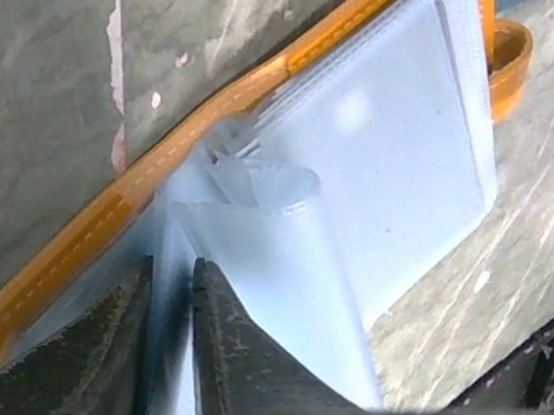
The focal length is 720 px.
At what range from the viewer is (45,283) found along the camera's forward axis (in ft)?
0.43

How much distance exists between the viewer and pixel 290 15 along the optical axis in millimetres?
153

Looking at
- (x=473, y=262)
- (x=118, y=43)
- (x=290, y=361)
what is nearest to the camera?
(x=290, y=361)

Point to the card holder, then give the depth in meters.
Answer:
(404, 143), 0.174 meters

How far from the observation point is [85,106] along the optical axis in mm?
125

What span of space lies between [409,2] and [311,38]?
0.02m

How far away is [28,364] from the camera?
0.09 meters

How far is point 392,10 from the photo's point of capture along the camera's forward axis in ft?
0.51

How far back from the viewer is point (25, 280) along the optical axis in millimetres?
130

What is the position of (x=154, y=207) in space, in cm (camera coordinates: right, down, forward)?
(-2.5, 0.0, 14.2)

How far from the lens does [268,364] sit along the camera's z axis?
91 millimetres

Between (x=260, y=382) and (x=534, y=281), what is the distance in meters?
0.30

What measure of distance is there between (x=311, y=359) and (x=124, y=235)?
0.05 meters

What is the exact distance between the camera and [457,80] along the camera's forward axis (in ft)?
0.57

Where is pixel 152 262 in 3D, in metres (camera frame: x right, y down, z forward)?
(-0.024, 0.011, 0.138)

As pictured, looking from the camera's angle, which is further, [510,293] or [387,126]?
[510,293]

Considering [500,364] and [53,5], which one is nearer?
[53,5]

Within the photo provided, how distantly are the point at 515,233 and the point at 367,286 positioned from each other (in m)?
0.13
